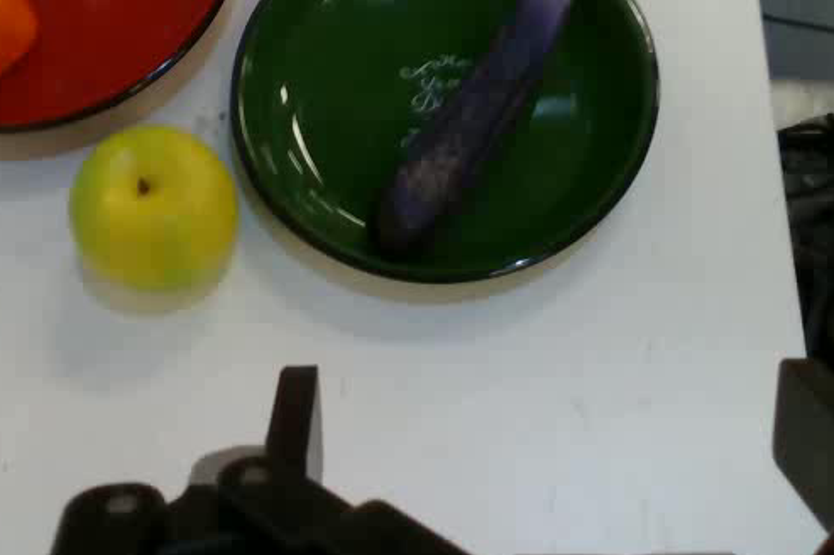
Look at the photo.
Fingers open to 0.035 m. Is the yellow-green round fruit at (153,207) narrow enough for them? Answer: No
Pretend the robot grabs the yellow-green round fruit at (153,207) and brings it to the green plate at (378,21). Does the gripper carry it left or right in the frame? Answer: right
which way does the purple eggplant need to move to get to the yellow-green round fruit at (153,207)? left or right? Answer: left
In the image, going from the green plate at (378,21) to the yellow-green round fruit at (153,207), is the direction up or down? Answer: down
The purple eggplant is the goal: which vertical direction on screen gets the green plate at (378,21) there? Answer: down
